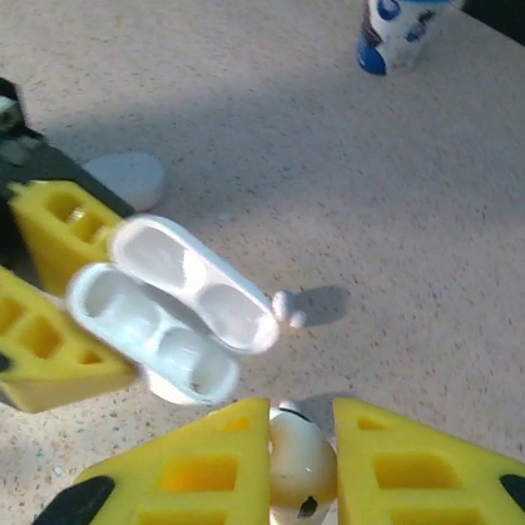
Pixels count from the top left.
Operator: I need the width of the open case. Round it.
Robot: Approximately 0.05 m.
